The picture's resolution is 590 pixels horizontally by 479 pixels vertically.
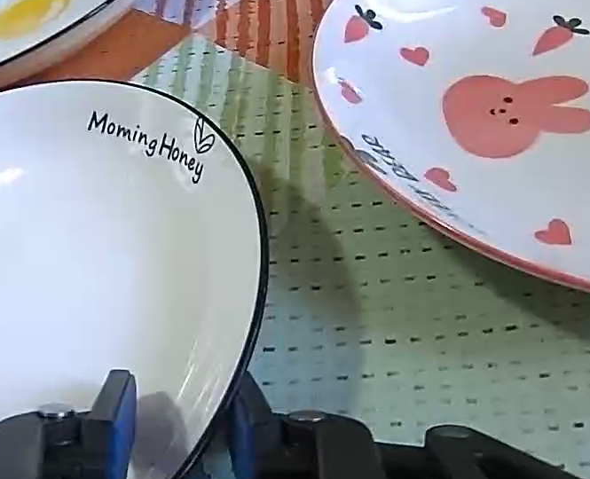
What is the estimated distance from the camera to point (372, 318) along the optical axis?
184mm

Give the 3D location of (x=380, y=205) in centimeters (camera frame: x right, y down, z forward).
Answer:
(2.7, -1.1, 21.1)

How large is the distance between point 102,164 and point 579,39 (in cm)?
18.9

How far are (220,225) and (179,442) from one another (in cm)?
6.9

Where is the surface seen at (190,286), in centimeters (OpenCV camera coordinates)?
(-2.8, 1.3, 18.0)

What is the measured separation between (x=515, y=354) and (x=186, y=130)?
0.12 m

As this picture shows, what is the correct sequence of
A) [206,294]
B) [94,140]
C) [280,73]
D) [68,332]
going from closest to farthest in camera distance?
1. [206,294]
2. [68,332]
3. [94,140]
4. [280,73]

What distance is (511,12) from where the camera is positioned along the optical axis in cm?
25.4

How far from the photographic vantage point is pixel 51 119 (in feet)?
0.76

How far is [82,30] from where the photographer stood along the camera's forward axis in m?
0.27

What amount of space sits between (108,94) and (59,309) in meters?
0.08

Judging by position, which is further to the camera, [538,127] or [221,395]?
[538,127]

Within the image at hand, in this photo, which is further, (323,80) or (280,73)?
(280,73)

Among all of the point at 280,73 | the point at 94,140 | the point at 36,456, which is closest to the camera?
the point at 36,456

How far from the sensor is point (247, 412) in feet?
0.36

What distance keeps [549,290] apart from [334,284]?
0.207ft

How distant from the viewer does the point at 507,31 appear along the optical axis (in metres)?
0.25

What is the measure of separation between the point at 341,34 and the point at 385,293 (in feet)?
0.31

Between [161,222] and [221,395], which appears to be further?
[161,222]

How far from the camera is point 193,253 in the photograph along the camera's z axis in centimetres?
18.7

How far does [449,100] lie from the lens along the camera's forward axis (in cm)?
22.6

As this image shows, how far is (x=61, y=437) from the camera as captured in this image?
0.299 feet

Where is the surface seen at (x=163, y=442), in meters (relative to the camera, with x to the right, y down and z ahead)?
(-0.027, 0.044, 0.136)
